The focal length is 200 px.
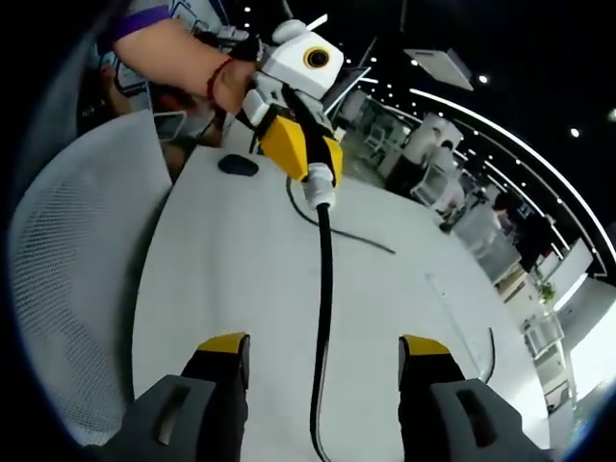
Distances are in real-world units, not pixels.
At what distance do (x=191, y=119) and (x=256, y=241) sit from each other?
1.36m

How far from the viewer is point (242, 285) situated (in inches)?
9.75

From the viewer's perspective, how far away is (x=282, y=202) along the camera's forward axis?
1.393 ft

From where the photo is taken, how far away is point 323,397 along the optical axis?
0.18 m

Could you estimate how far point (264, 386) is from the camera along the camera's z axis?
0.543 ft

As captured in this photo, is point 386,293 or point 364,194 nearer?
point 386,293

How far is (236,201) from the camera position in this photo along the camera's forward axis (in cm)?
36.4

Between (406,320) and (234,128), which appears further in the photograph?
(234,128)

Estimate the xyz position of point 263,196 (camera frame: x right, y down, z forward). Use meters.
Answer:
(-0.114, -0.090, 0.411)

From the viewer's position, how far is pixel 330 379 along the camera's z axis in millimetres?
199

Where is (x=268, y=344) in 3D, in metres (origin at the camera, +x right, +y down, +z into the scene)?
(-0.056, 0.118, 0.205)

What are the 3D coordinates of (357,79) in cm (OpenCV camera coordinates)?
(11.6, -46.8, 45.2)

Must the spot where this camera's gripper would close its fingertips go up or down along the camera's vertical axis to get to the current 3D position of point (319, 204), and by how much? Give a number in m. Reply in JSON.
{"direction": "up", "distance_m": 0.083}

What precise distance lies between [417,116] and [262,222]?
5179 millimetres

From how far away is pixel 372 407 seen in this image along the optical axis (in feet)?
0.60

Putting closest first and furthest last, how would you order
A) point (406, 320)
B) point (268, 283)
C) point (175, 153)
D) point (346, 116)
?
point (268, 283)
point (406, 320)
point (175, 153)
point (346, 116)

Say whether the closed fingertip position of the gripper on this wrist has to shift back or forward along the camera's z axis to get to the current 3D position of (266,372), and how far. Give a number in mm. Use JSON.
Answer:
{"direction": "forward", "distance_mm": 53}

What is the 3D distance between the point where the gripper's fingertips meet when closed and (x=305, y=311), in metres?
0.14

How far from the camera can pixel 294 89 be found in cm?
16.3

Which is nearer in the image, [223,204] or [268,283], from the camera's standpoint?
[268,283]

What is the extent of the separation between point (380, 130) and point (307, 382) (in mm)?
4961

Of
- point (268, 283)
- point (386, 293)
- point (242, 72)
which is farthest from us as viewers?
point (386, 293)

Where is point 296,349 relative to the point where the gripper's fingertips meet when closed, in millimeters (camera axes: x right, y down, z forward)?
(-28, 67, 88)

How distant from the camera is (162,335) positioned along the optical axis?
0.15 metres

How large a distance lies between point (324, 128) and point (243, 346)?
6.64 inches

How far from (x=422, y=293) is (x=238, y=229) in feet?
1.29

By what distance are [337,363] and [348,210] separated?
392 mm
